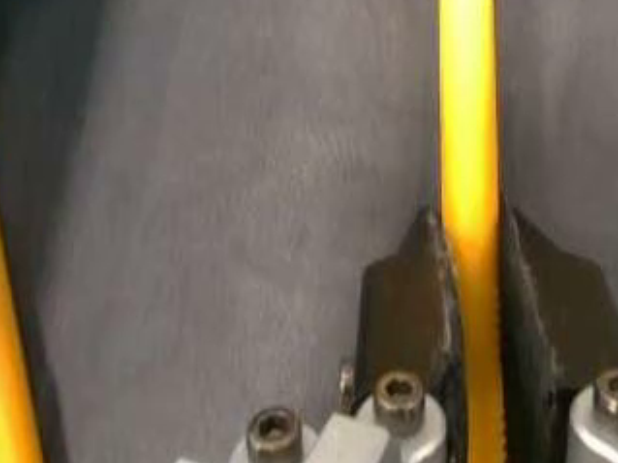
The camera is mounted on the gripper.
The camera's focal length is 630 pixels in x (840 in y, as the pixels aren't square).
How far is the point at (196, 115) from me, looking through this camera? Use cm. A rough figure will do. Don't use digits.
=> sixteen centimetres
How far is the point at (163, 105) from me, looking through this camera? Use cm. A rough figure will do. Don't use digits.
=> seventeen centimetres
How far is the point at (190, 101) from me, looking through this camera? Use cm. A rough figure will do. Don't use digits.
=> sixteen centimetres
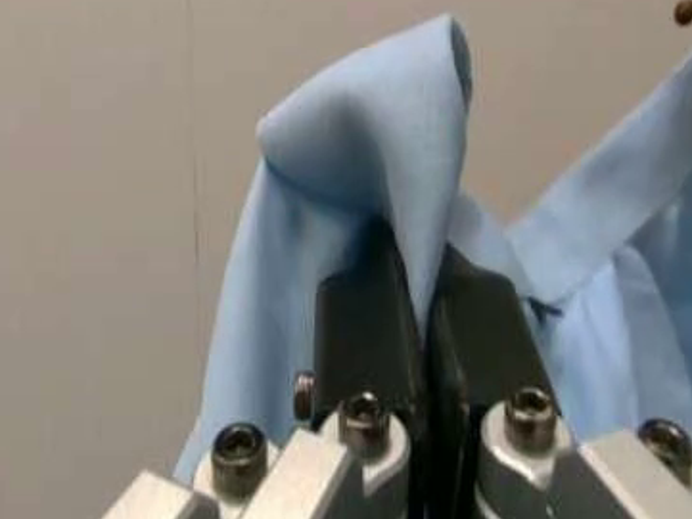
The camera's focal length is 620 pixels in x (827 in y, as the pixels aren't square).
How far is the point at (92, 265) from me, looking through this camera? Use cm. A rough figure will do. Don't use digits.
=> sixty-four centimetres
How far is the point at (229, 211) from me, looking through this camera? Use cm. A rough figure will do. Don't use digits.
=> seventy centimetres
How far is the point at (83, 305) from me, looking through this camera? Use cm. A rough figure will do. Don't use digits.
=> sixty-four centimetres
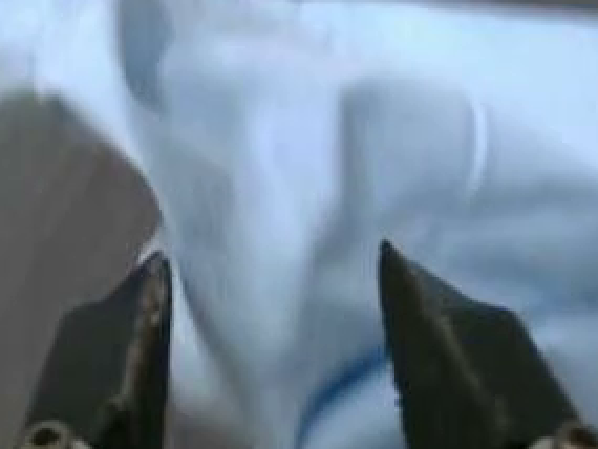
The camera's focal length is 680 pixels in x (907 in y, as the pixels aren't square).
How far is the point at (527, 387) from me, looking through this camera? Use cm. A rough figure will do. Don't use digits.
=> ten centimetres
How far is the point at (550, 429) from me, looking through this camera? Use cm. A rough figure will do. Don't use digits.
=> ten centimetres
How far is the point at (527, 391) from me, looking through this camera? Use cm. A rough figure will do. Don't use digits.
=> ten centimetres
